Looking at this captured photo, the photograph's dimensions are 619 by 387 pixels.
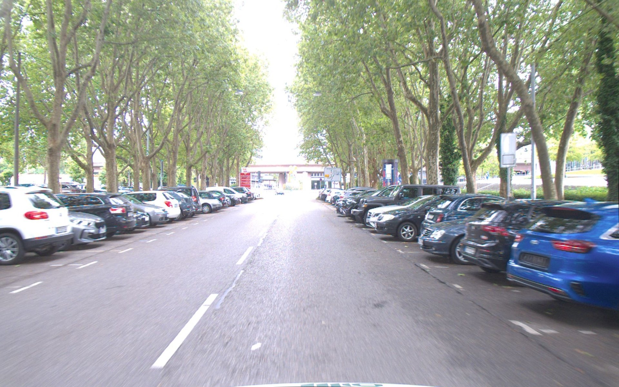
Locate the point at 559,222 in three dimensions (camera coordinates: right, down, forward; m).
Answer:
(3.16, 0.39, 6.72)

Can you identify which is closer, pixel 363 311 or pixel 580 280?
pixel 580 280

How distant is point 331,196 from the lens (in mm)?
51520

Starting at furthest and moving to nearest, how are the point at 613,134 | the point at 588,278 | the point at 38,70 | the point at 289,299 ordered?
the point at 38,70
the point at 613,134
the point at 289,299
the point at 588,278

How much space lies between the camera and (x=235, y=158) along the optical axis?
262 feet

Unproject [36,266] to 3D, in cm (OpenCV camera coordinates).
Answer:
(-597, 156, 1120)

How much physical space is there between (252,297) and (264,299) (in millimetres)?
241

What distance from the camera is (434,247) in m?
11.6

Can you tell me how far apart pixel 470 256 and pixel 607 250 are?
367 centimetres

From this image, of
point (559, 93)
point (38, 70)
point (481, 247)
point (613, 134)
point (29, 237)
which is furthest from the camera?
point (38, 70)

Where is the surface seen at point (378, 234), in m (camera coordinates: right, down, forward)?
(2.24, 1.50, 18.34)

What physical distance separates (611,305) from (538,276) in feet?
2.89

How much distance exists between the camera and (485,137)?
53162 millimetres

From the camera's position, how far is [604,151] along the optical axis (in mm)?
24314

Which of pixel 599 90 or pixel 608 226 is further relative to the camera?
pixel 599 90

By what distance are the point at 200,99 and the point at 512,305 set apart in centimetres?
4818

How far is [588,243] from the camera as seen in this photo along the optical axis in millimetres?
6153

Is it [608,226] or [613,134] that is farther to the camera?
[613,134]

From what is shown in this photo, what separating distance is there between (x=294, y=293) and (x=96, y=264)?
5600mm

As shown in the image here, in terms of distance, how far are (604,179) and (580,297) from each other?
21356mm

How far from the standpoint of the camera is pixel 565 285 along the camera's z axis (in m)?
6.24

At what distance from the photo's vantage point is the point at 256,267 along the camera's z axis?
33.9 ft

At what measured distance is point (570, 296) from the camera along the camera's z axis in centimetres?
621
